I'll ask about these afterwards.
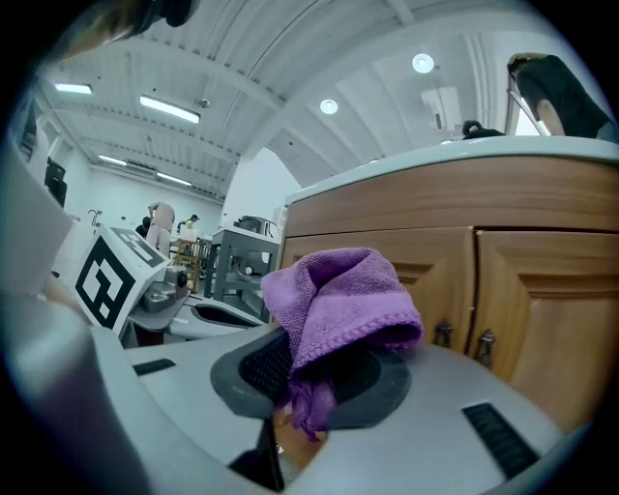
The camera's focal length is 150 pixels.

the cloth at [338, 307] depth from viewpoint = 0.08 m.
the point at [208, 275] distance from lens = 1.27 m.
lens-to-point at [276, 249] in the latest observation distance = 1.04 m.
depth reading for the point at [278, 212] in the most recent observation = 3.92 m.
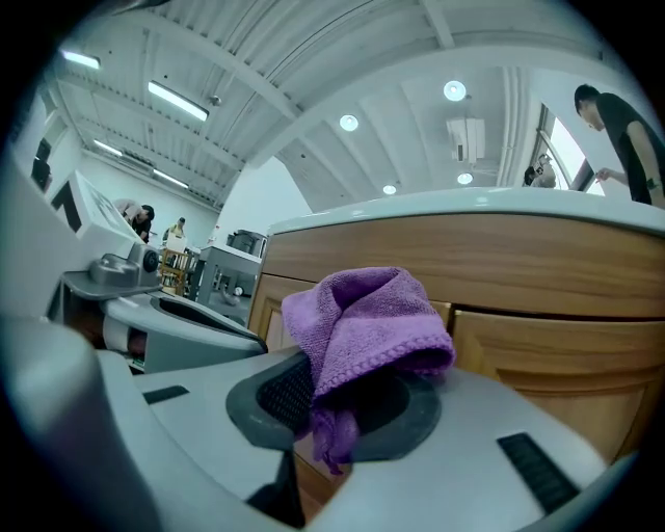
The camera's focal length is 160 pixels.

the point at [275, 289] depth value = 0.22 m.
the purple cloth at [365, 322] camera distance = 0.08 m.
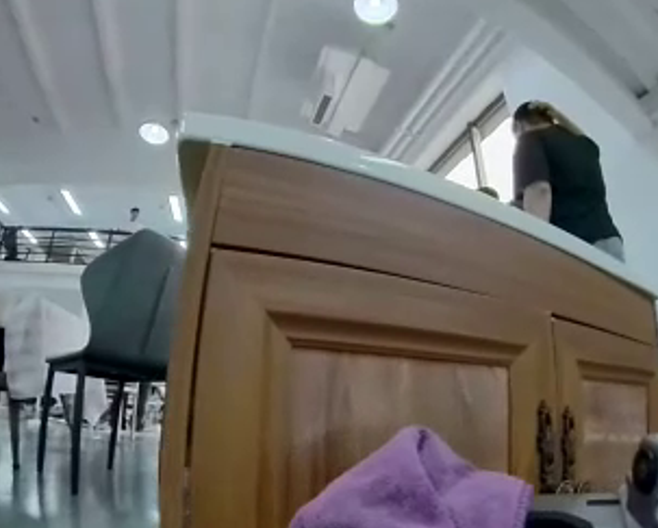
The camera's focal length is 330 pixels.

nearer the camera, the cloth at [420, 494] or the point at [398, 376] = The cloth at [420, 494].
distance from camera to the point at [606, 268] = 0.32 m.
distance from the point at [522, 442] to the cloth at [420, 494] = 0.16 m.
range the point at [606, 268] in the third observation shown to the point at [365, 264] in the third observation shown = 0.32 m.
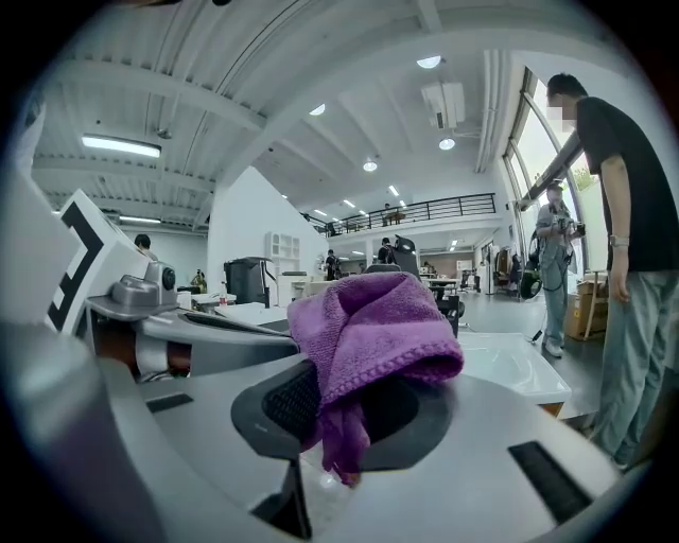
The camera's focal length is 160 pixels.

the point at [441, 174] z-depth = 4.65 m.
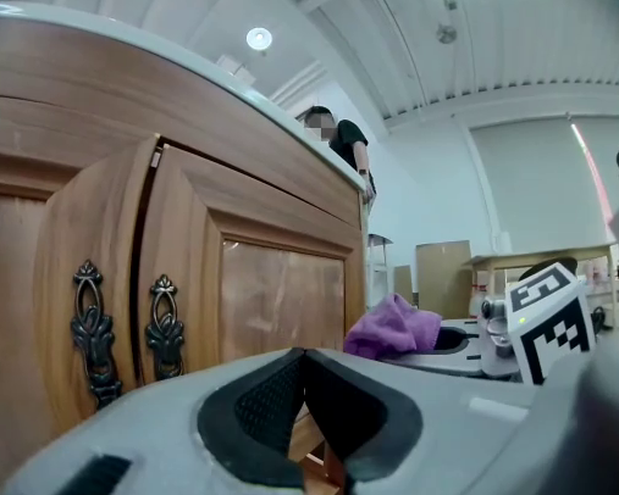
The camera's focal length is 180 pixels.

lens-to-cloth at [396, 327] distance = 0.16 m.
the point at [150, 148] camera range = 0.08 m.
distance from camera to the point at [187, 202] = 0.10 m.
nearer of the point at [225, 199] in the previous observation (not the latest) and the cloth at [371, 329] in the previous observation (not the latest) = The cloth at [371, 329] in the previous observation (not the latest).
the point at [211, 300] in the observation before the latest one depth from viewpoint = 1.58 m.
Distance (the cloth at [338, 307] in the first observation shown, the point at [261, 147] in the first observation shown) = 3.32 m.
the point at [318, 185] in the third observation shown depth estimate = 0.23 m.
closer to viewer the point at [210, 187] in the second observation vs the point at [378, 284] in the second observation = The point at [378, 284] in the second observation.
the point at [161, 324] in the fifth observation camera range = 0.08 m.
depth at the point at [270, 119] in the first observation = 1.86 m.
